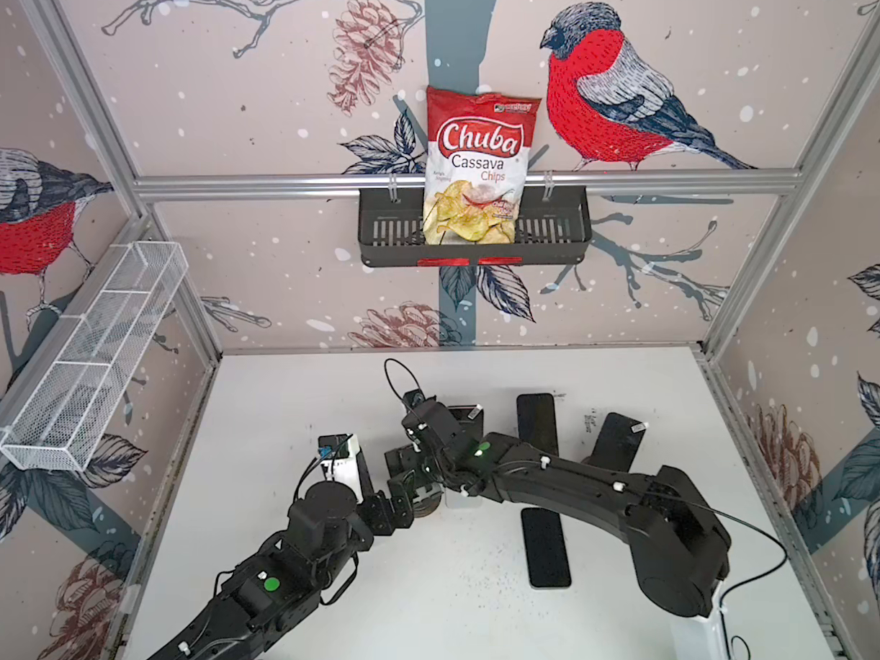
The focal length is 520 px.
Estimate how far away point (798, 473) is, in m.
0.99
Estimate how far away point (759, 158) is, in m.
0.93
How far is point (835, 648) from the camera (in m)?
0.83
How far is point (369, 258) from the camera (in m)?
0.94
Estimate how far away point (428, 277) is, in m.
1.14
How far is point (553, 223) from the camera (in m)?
0.96
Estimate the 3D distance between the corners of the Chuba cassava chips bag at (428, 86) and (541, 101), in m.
0.18
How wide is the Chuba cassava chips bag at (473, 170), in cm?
16.7
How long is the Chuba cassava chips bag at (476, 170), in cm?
24.1
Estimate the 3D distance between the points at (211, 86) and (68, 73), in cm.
20.7
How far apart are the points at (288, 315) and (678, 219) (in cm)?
85.2
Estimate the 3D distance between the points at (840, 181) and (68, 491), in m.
1.37
